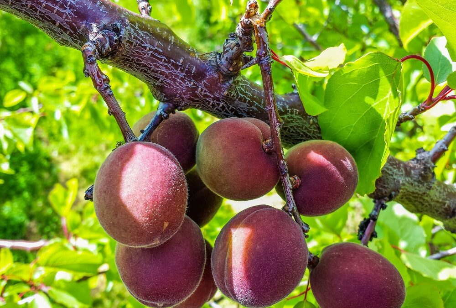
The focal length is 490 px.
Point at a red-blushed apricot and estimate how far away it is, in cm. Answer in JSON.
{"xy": [140, 195], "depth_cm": 19.7}
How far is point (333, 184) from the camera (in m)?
0.23
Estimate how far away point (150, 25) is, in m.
0.24
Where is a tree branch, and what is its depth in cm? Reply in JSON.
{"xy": [370, 222], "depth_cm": 28.3}
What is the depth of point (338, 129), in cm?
26.3
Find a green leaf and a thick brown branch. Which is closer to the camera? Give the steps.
Green leaf: at (363, 112), depth ≈ 25.7 cm
Thick brown branch: at (276, 120), depth ≈ 21.5 cm
Depths: 21.5 < 25.7
Closer to the camera: thick brown branch
